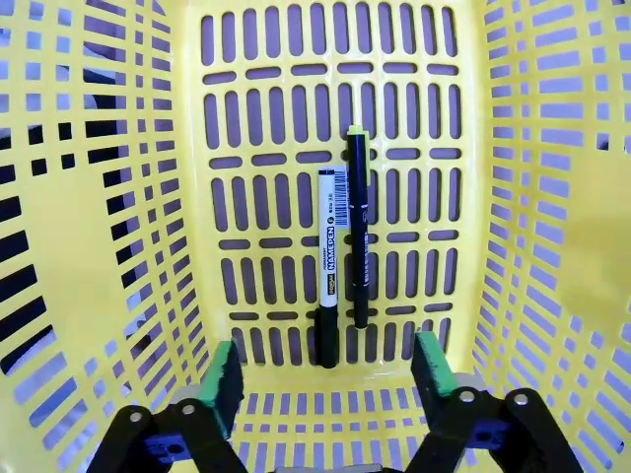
does point (x=303, y=12) exceed 8.7 cm in distance from the camera
Reply YES or NO.
YES
Tell me whether point (x=257, y=94) is closer to the camera than point (x=587, y=177). Reply YES or NO.
NO
Work out how far point (x=587, y=177) is from point (x=87, y=171).
21.1 cm
How much is the distance from point (x=209, y=21) to point (x=472, y=142)?
18.4 cm
What's the depth of point (x=472, y=142) in this frame?
20.6 cm
Depth of point (x=209, y=21) from the viewer?
18.8 cm
For this photo, is point (x=385, y=431) or point (x=87, y=171) closer to the camera?
Point (x=87, y=171)
Distance of point (x=257, y=94) relative to point (x=385, y=431)?
23.1 cm
